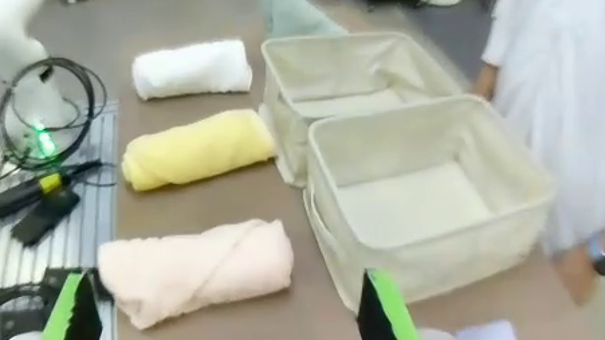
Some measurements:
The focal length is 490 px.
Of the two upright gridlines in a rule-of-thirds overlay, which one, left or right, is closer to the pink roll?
Left.
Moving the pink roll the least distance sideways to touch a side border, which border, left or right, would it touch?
Left.
